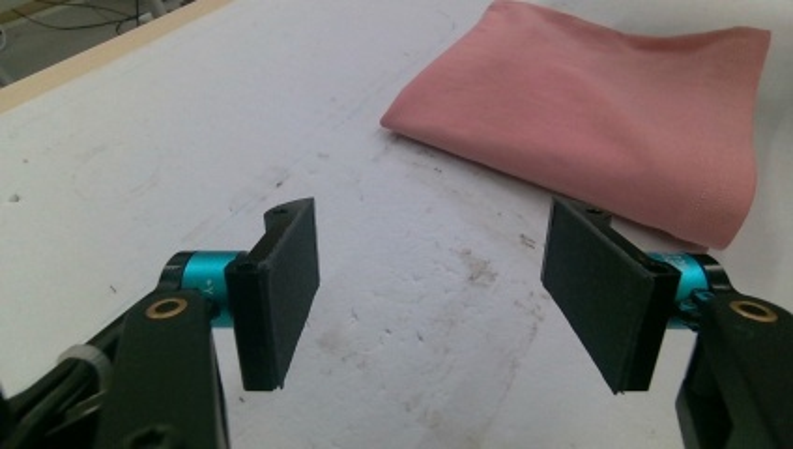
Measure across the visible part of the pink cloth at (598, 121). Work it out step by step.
True size: about 18.5 cm
Opposite edges: (395, 99), (750, 139)
Size in the image = sqrt((750 - 395)^2 + (139 - 99)^2) = 357 px
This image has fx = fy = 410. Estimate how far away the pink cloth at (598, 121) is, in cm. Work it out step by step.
Depth = focal length * true size / size in the image = 410 * 18.5 / 357 = 21.2 cm
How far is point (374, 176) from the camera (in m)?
0.23
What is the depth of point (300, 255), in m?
0.09
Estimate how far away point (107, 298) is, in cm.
18.9
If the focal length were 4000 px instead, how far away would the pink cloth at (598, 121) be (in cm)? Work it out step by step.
Depth = focal length * true size / size in the image = 4000 * 18.5 / 357 = 207.3 cm
